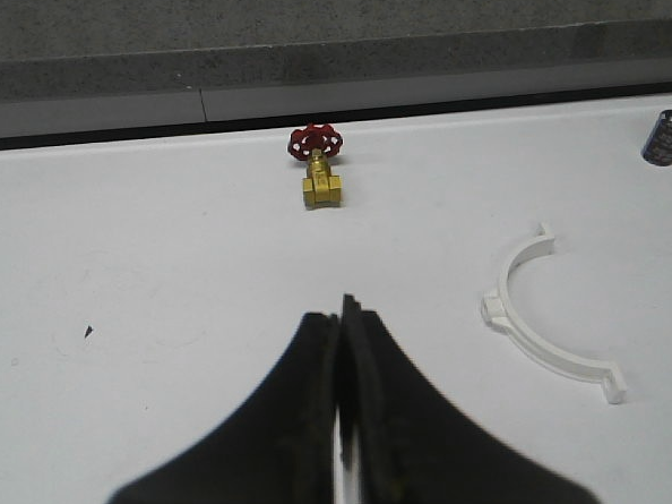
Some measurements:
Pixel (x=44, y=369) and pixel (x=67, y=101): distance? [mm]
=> Around 265 millimeters.
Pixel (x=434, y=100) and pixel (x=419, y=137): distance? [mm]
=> Around 54 millimeters.
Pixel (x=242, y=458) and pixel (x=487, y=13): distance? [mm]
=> Around 549 millimeters.
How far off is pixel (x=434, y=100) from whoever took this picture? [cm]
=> Around 58.3 centimeters.
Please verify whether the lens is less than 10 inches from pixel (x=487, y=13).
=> No.
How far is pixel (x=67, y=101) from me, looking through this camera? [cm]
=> Around 52.6 centimeters.
